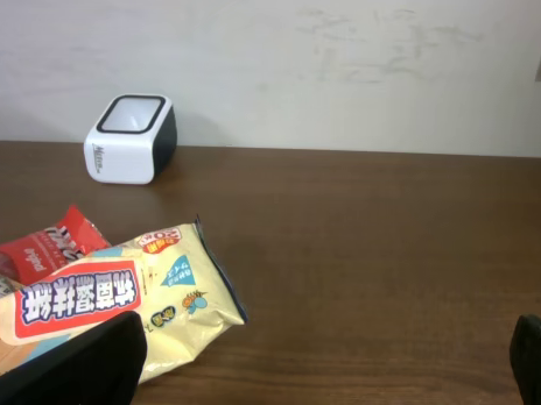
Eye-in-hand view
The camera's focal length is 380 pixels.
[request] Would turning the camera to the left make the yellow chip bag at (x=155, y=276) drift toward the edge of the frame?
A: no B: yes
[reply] A
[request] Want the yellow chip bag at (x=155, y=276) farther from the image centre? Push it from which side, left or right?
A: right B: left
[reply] A
